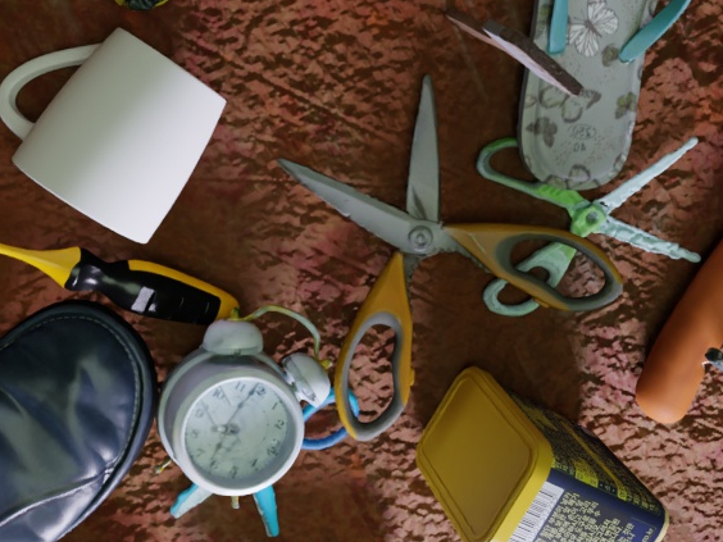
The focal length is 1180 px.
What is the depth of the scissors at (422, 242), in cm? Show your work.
Edge pixels: (337, 432), (616, 269)
Actual span across the line of sight ≈ 19.6 cm
Apparent span = √((616 - 337)² + (432 - 269)²) = 323 px
Distance from the camera = focal length × actual span / apparent span = 1180 × 19.6 / 323 = 71.6 cm
